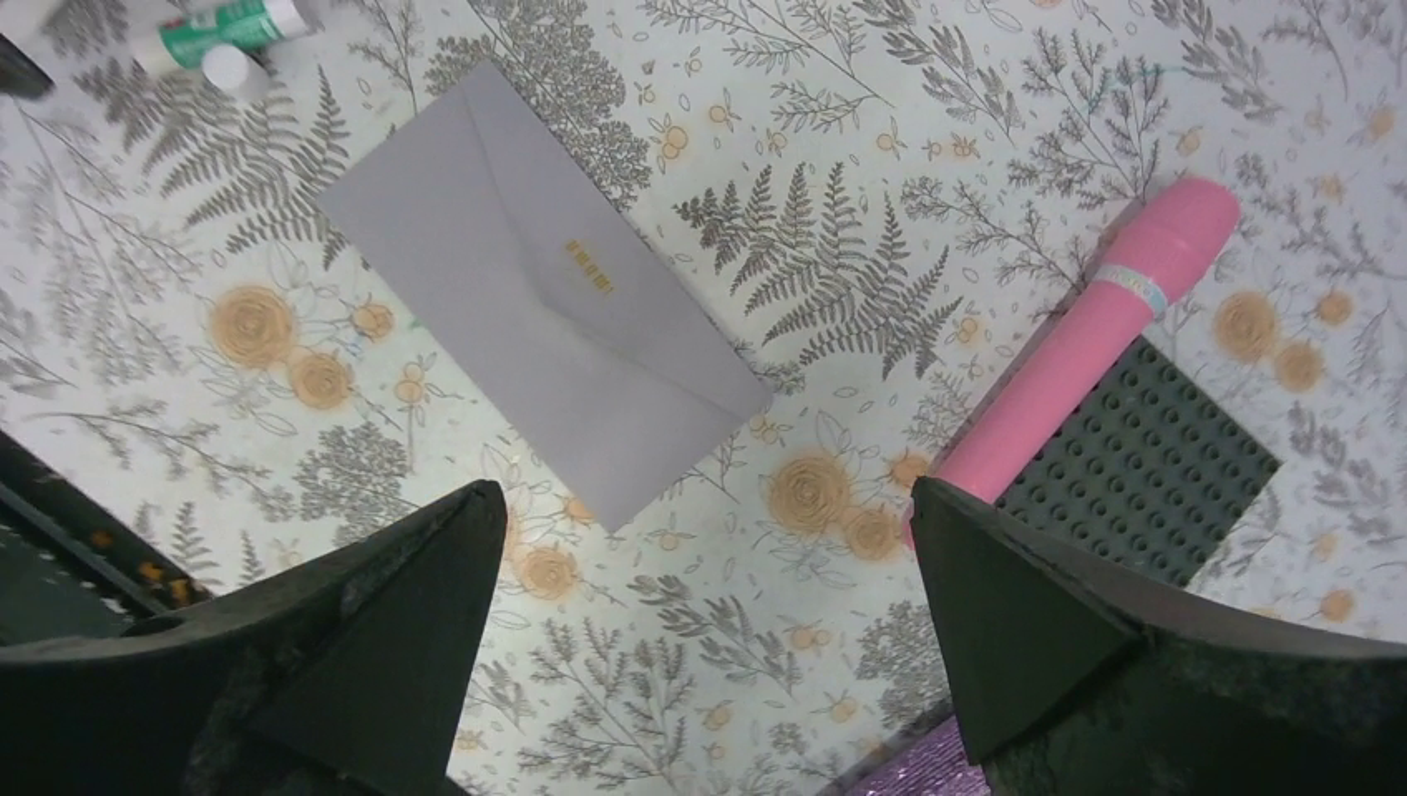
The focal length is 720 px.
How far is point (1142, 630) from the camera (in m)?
0.072
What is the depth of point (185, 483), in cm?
34.8
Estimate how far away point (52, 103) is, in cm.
33.2
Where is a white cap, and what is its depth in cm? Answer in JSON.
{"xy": [236, 75], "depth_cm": 32.2}
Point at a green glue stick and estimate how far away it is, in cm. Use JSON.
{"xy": [173, 40], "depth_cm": 31.9}
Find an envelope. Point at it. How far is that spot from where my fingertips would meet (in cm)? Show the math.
Where the fingertips would meet: pixel (706, 494), depth ≈ 14.9 cm
Envelope: pixel (569, 322), depth ≈ 36.1 cm
Ahead = object depth - fingertip depth = 36.1 - 14.9 = 21.2 cm
Right of the fingertips ≈ -7.0 cm
Down from the fingertips ≈ -6.0 cm
Distance = √(ahead² + right² + down²) = √(21.2² + (-7.0)² + (-6.0)²) = 23.1 cm
